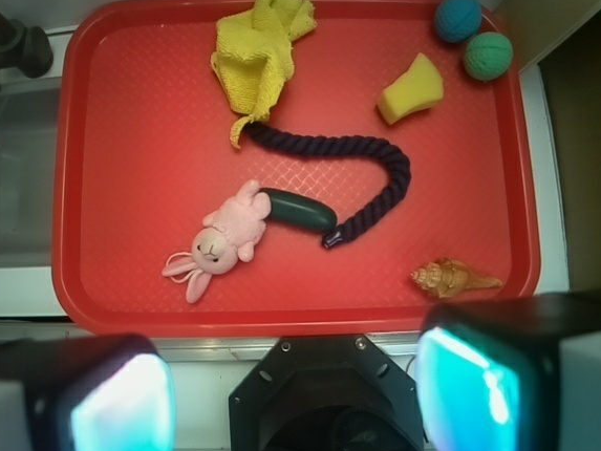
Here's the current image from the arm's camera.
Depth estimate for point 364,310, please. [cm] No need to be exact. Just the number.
29
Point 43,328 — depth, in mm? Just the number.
277
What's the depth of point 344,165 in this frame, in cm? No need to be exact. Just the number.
30
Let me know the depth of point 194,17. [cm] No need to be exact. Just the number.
30
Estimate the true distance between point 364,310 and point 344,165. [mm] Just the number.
124
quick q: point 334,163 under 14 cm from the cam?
No.
